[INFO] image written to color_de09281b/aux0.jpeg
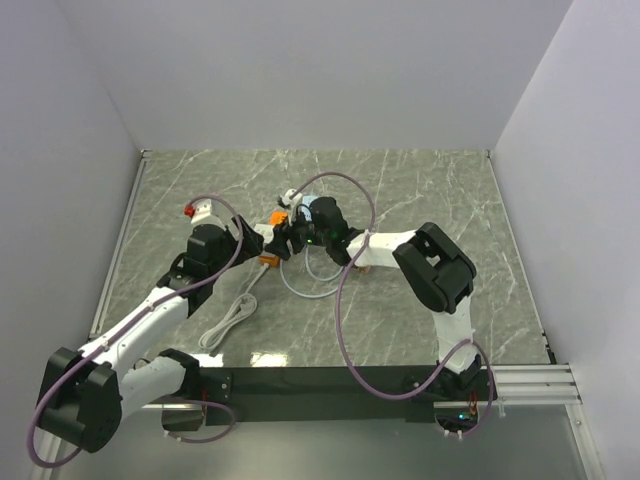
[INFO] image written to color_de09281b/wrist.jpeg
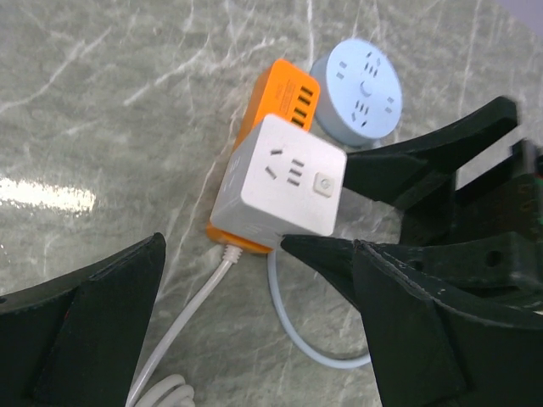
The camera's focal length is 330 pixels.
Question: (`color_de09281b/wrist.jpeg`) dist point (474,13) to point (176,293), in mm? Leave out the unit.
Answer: 575

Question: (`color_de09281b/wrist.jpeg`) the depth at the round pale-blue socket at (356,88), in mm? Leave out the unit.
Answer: 317

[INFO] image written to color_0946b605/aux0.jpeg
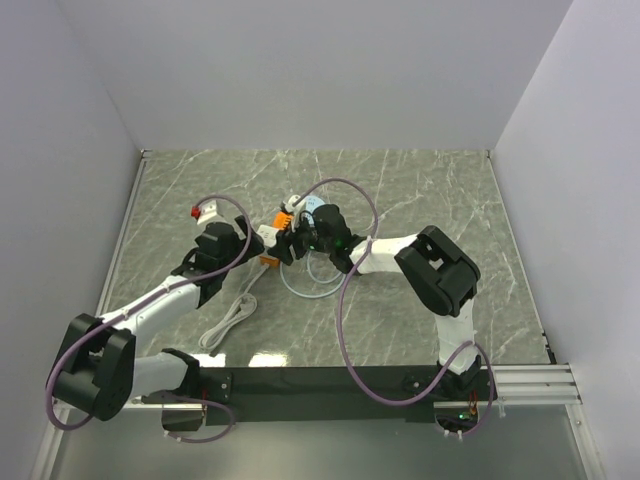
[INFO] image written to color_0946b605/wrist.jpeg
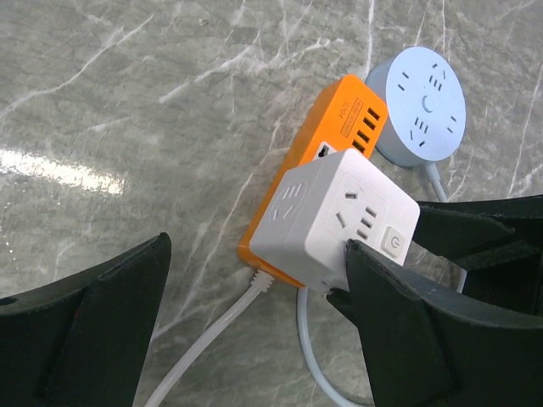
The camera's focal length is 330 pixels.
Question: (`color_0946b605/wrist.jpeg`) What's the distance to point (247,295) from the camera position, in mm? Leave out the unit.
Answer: 227

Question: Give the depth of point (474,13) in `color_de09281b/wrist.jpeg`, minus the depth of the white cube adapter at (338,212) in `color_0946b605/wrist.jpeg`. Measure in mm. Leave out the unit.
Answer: 342

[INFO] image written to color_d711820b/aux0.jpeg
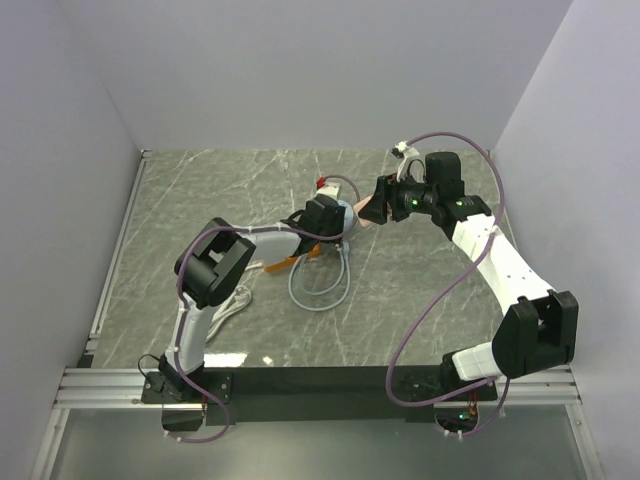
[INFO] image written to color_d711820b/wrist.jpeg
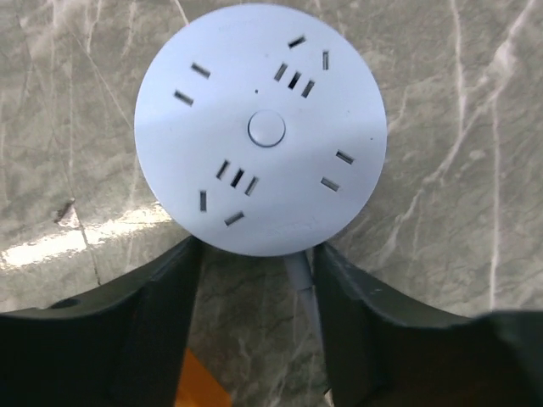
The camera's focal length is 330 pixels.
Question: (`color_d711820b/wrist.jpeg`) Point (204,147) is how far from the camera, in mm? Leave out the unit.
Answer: 115

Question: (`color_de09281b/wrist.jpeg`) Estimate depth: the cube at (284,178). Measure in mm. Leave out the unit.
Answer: 185

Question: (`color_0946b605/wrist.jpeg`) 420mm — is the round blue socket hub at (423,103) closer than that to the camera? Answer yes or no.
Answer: yes

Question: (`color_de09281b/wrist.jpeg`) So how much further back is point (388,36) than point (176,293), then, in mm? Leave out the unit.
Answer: 147

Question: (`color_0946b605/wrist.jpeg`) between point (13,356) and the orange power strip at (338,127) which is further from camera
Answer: orange power strip at (338,127)

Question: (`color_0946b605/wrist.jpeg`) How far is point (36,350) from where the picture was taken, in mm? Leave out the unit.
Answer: 66

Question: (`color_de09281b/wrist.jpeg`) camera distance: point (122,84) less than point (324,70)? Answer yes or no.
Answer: yes

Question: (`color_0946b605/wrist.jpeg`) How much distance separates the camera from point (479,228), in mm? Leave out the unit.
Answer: 179

